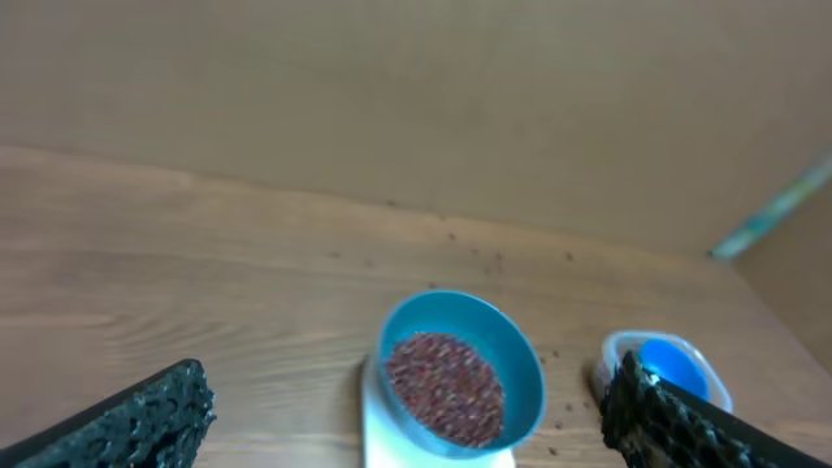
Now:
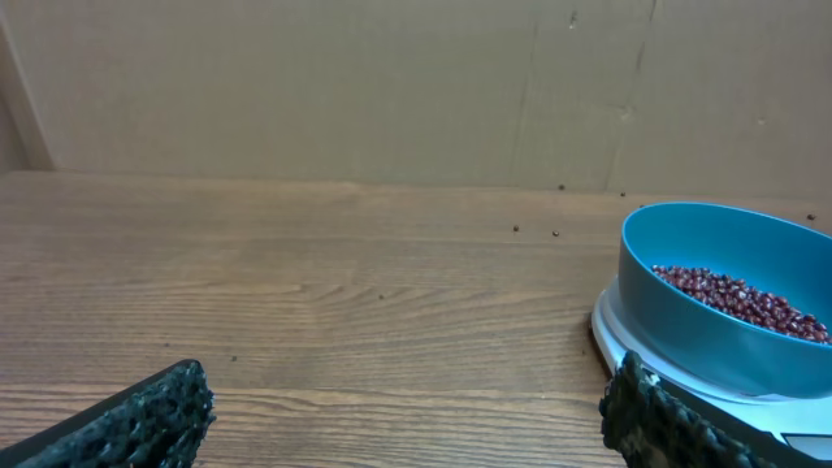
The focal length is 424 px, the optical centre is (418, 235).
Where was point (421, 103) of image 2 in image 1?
[266, 112]
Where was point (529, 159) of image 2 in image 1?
[367, 176]
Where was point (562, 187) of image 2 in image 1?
[391, 203]
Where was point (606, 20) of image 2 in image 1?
[448, 76]
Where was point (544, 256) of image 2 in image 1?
[351, 290]
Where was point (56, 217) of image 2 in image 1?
out of view
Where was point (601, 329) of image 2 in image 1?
[365, 382]
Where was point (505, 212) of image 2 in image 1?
[332, 231]
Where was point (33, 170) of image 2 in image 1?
out of view
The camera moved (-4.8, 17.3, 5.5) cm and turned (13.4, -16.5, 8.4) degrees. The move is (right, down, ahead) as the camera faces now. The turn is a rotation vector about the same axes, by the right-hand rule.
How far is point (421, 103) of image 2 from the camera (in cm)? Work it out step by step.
In image 1: (266, 112)
Lens distortion: small
Without the rotation = (266, 112) rotated by (-13.4, 16.5, -8.4) degrees = (389, 231)
Disparity in y = 231 - 103 = 128 px
Pixels from centre = 231 - 235 = -4 px
Depth = (focal length * move down - pixels from centre * move ahead) / disparity = (424 * 17.3 - (-4) * 5.5) / 128 = (7335.2 - (-22)) / 128 = 7357.2 / 128 = 57.5 cm
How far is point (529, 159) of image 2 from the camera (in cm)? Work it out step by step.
In image 1: (367, 176)
Lens distortion: small
Without the rotation = (367, 176) rotated by (-13.4, 16.5, -8.4) degrees = (489, 275)
Disparity in y = 275 - 159 = 116 px
Pixels from centre = 275 - 235 = 40 px
Depth = (focal length * move down - pixels from centre * move ahead) / disparity = (424 * 17.3 - 40 * 5.5) / 116 = (7335.2 - 220) / 116 = 7115.2 / 116 = 61.3 cm
